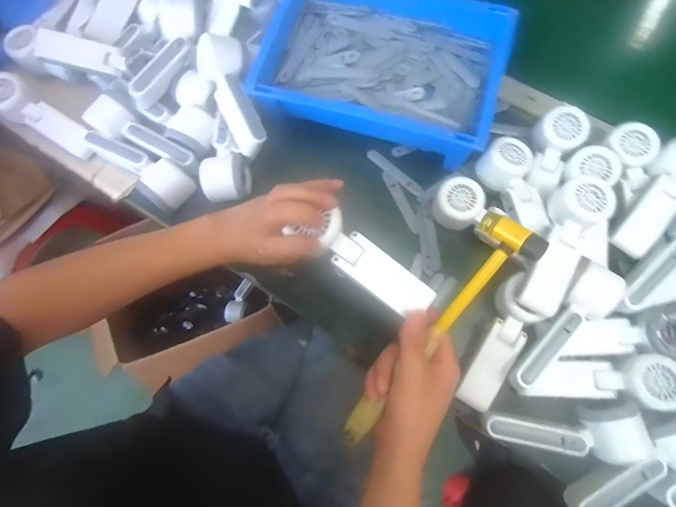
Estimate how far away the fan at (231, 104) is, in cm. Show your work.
Endpoints: (213, 33), (247, 157)
Physical size ≈ 16.5 cm
Size in pixels = √((247 − 213)² + (157 − 33)²) = 129 px
Focal length ≈ 400 px
Depth = focal length × physical size / size in pixels = 400 × 16.5 / 129 = 51.2 cm
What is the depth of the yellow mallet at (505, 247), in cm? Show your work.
Endpoints: (509, 217), (354, 445)
Physical size ≈ 26.4 cm
Size in pixels = √((509 − 354)² + (445 − 217)²) = 276 px
Depth = focal length × physical size / size in pixels = 400 × 26.4 / 276 = 38.3 cm
